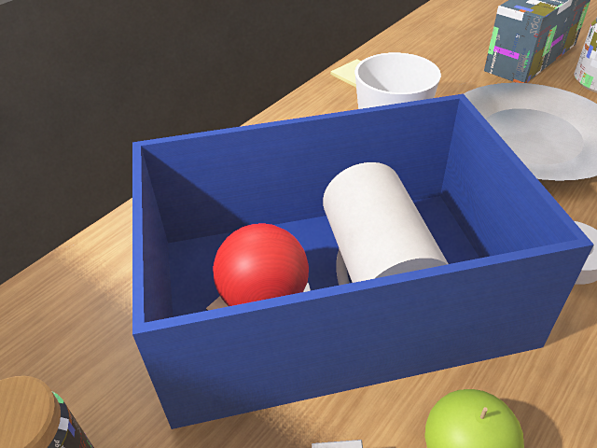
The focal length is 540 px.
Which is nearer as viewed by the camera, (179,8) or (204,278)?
(204,278)

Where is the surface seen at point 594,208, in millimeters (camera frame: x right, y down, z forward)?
(305, -16, 559)

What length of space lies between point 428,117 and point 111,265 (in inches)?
13.03

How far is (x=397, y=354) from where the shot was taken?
399mm

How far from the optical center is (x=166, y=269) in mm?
486

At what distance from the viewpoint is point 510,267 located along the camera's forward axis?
1.168ft

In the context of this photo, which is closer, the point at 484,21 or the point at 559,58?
the point at 559,58

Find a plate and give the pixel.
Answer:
(543, 127)

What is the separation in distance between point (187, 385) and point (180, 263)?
17.0 cm

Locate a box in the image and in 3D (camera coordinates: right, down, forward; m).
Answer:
(533, 35), at (0.301, -0.241, 0.696)

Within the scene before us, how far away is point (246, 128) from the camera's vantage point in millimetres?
471

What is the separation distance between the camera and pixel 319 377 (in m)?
0.40

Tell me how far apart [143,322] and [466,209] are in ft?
1.08

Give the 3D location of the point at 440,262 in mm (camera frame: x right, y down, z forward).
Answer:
(101, 27, 385)

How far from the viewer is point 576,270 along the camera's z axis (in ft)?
1.23

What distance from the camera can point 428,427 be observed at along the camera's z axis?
1.178ft

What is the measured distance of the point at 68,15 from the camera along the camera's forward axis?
0.72 meters

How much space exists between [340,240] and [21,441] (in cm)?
25.3

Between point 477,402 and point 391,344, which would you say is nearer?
point 477,402

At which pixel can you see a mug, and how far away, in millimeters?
[377,225], 404 millimeters
